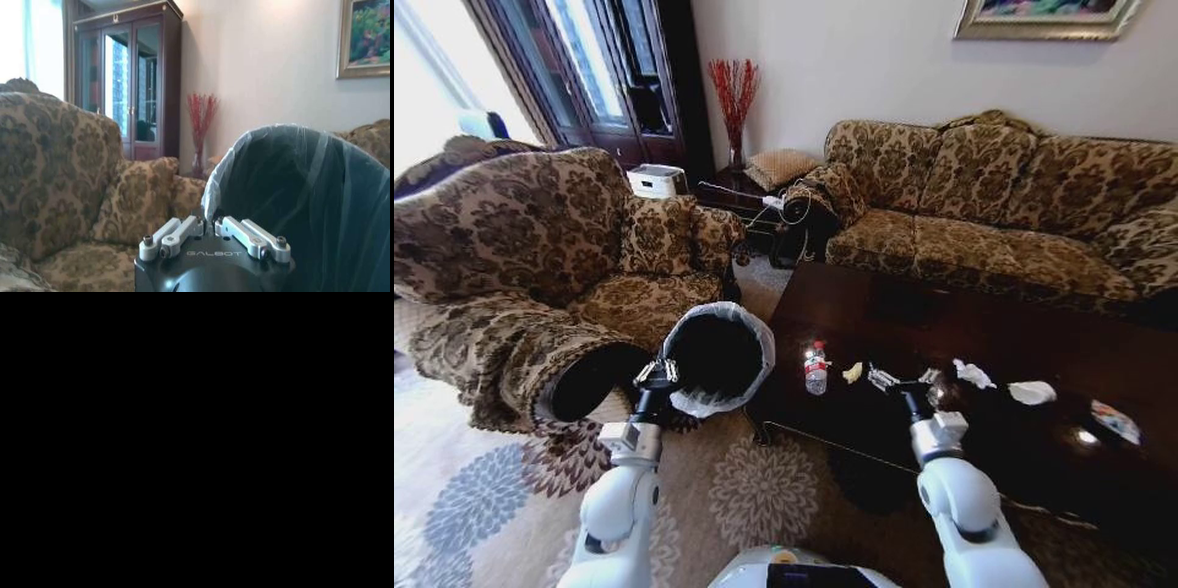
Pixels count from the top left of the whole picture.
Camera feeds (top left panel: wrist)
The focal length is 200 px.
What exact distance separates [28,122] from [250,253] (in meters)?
1.103

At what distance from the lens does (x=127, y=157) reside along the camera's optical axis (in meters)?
2.554

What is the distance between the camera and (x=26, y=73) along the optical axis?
2462mm

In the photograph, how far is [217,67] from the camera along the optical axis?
8.307ft

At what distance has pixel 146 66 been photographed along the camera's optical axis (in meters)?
2.460

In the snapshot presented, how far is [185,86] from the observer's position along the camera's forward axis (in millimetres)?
2700

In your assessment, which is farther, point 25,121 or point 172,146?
point 172,146

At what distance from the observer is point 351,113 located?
6.578 feet

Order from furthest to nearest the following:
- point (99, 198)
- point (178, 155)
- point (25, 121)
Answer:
point (178, 155) → point (99, 198) → point (25, 121)

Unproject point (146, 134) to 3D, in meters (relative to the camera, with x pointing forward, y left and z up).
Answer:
(2.500, 0.663, 0.111)

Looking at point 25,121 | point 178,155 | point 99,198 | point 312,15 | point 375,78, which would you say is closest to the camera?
point 25,121

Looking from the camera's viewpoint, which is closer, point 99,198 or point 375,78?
point 99,198

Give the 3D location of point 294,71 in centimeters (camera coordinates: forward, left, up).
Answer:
(220.3, -106.2, 63.0)

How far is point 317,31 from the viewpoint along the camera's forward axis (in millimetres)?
2112

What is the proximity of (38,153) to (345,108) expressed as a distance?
252.6cm

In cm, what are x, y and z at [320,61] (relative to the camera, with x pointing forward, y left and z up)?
(210.6, -129.6, 67.6)

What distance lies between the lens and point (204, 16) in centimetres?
258.6

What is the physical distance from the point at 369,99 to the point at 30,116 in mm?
2684

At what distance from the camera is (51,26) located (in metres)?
2.734

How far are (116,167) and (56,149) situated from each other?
345 mm

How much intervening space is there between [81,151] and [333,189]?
1.171 metres

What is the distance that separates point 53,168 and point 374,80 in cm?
268.3
